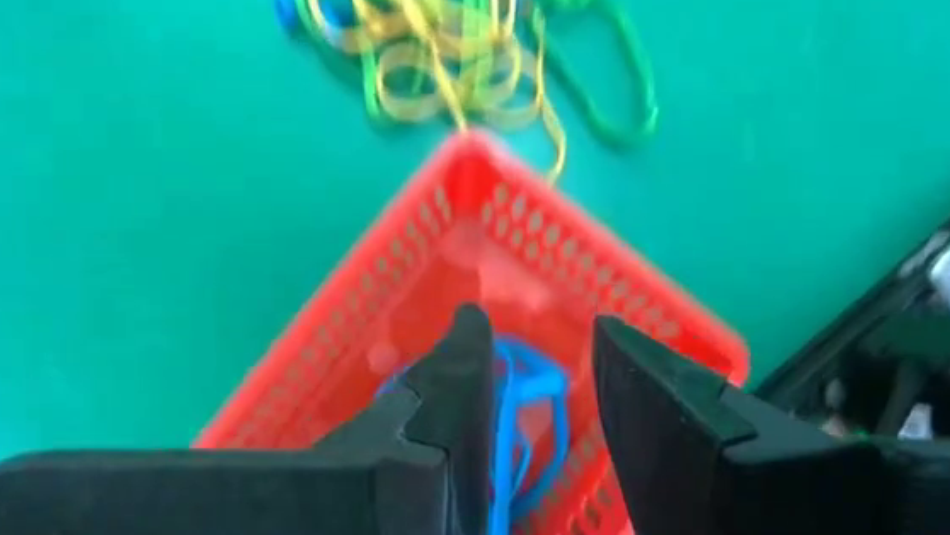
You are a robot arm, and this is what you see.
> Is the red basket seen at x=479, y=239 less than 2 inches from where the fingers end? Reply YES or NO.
NO
